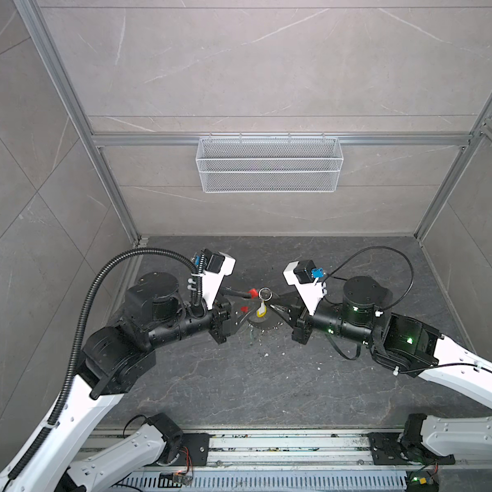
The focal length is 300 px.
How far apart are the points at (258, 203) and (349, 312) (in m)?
0.767
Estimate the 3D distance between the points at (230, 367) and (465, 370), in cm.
62.4
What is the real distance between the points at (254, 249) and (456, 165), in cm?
75.9
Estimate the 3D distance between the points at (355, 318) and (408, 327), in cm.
8.9
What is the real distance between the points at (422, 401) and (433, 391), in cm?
4.9
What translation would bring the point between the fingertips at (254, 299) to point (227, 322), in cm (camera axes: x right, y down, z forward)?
-4.2, 2.9, -7.0
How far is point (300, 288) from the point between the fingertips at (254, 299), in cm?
10.5
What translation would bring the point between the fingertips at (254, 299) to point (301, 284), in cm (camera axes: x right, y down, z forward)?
8.0, -3.5, -6.7
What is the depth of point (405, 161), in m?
1.009
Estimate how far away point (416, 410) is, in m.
0.821
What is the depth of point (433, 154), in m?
0.993
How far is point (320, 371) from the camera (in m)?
0.881
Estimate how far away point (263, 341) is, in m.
0.940
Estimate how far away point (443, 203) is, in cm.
111.2
